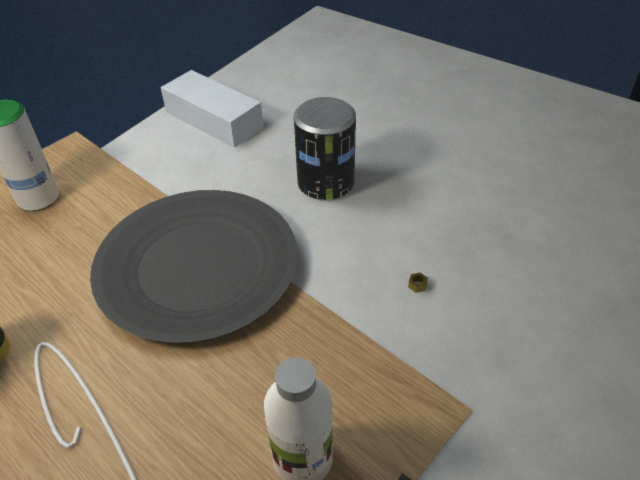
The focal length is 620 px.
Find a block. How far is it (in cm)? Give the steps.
Location: (213, 108)
Edges: (167, 83), (258, 130)
Apparent span = sqrt((258 - 167)**2 + (130 - 83)**2) = 102 px
Physical span ~ 15.4 cm
Distance = focal length * physical span / apparent span = 620 * 15.4 / 102 = 93.6 cm
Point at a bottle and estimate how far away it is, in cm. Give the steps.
Location: (299, 422)
Edges: (266, 419), (331, 417)
Apparent span = sqrt((331 - 266)**2 + (419 - 417)**2) = 65 px
Physical span ~ 4.9 cm
Distance = focal length * physical span / apparent span = 620 * 4.9 / 65 = 46.7 cm
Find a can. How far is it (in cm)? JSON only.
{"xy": [24, 160], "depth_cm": 72.6}
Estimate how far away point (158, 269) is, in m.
0.703
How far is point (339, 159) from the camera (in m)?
0.739
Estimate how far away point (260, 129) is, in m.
0.894
